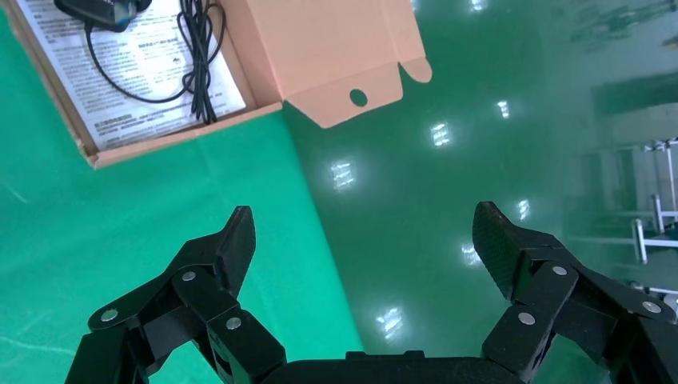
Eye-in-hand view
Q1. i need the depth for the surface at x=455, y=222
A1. 62 cm.

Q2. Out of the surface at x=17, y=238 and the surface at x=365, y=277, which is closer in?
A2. The surface at x=17, y=238.

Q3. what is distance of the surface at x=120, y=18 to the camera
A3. 30 cm.

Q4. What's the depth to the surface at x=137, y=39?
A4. 32 cm.

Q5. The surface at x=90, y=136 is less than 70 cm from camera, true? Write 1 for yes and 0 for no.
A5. 1

